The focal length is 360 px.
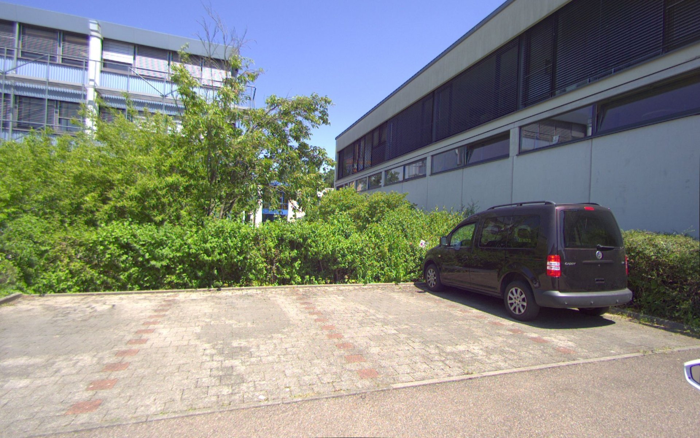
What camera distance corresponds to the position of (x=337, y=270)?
29.4ft

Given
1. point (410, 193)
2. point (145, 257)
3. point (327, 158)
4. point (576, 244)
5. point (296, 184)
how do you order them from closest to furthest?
point (576, 244) → point (145, 257) → point (296, 184) → point (327, 158) → point (410, 193)

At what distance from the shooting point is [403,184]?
20453mm

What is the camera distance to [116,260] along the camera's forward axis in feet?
23.7

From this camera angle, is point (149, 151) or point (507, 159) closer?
point (149, 151)

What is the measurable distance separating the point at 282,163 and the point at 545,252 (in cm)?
806

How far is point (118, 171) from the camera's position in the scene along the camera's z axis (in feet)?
25.5

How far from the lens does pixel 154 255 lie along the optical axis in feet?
24.2

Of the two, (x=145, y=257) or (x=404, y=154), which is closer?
(x=145, y=257)

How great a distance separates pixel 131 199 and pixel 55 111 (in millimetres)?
13495

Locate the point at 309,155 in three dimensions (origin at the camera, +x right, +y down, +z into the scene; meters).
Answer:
(-1.45, -2.14, 12.10)

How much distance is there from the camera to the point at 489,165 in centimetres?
1362

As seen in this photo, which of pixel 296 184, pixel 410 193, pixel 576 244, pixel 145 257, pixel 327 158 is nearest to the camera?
pixel 576 244

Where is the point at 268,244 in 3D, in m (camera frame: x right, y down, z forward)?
(-1.95, 0.50, 8.31)

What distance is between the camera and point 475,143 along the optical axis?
1520 centimetres

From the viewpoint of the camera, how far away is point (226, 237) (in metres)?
7.71

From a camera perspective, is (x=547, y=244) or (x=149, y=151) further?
(x=149, y=151)

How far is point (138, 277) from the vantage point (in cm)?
749

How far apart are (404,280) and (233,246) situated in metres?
4.13

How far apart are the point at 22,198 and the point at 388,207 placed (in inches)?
481

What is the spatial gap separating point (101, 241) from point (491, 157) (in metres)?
12.3

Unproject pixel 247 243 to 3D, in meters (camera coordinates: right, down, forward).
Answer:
(-2.32, 0.46, 7.91)

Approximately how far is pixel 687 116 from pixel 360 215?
11493 millimetres
